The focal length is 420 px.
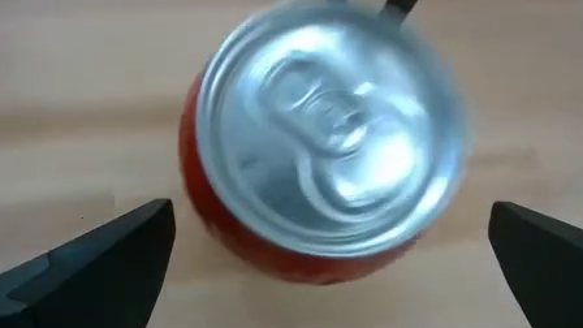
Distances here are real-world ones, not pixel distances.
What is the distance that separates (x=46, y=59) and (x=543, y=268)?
21.8 centimetres

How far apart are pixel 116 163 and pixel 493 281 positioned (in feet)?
0.634

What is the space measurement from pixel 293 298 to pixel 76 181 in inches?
4.50

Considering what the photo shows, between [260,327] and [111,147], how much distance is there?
109 mm

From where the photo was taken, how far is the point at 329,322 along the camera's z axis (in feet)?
0.664

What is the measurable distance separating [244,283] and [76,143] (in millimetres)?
102

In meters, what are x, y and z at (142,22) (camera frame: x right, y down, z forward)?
(-0.075, -0.071, 0.210)

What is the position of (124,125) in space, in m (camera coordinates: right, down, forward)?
(-0.080, -0.018, 0.200)

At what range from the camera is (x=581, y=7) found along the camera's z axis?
0.241 metres

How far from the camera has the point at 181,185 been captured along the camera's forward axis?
19.8cm

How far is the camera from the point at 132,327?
8.7cm

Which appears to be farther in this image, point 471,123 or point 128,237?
point 471,123

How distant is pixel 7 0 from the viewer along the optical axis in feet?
0.670

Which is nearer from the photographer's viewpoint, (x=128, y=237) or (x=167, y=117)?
(x=128, y=237)

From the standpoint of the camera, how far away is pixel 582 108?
9.07 inches

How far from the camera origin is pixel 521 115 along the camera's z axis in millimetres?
225

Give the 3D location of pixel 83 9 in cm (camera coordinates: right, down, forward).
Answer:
(-10.4, -7.7, 20.8)

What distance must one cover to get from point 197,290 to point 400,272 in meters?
0.098

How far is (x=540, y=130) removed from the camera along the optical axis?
8.86 inches

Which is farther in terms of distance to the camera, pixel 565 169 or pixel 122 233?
pixel 565 169

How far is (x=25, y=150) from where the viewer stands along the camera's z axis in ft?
0.633
